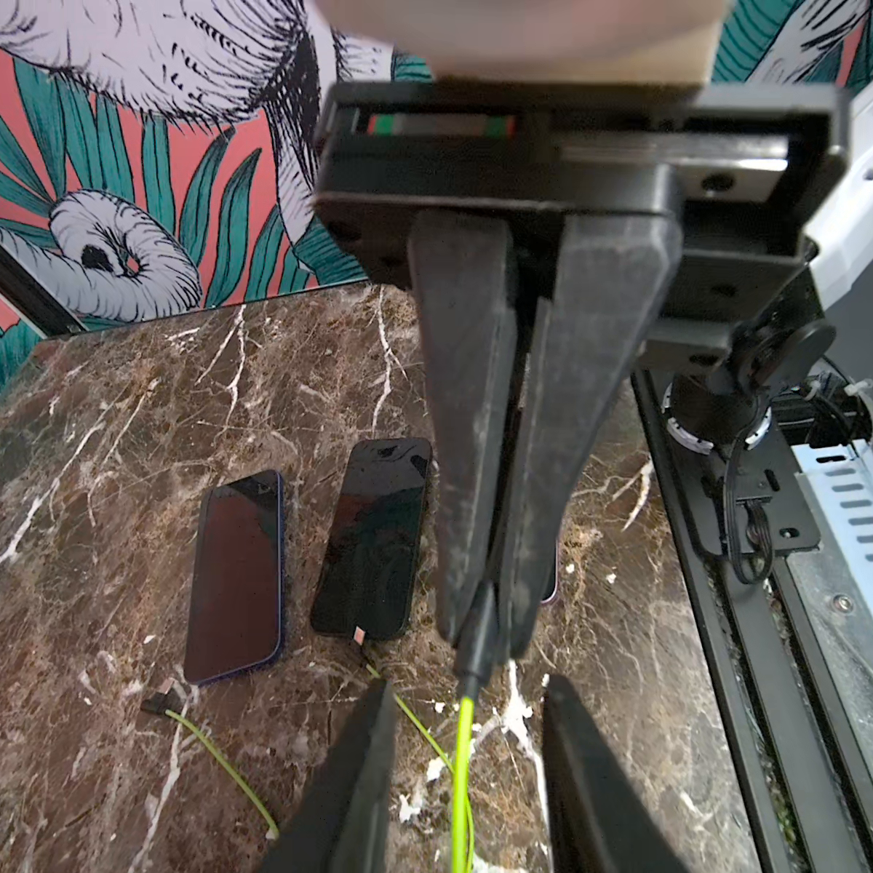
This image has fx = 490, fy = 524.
> Determine if the dark phone at pixel (238,565) is positioned left of the end effector.
Yes.
> Camera distance of the dark phone at pixel (238,565), in millimetres? A rough figure will do. Digits only.
373
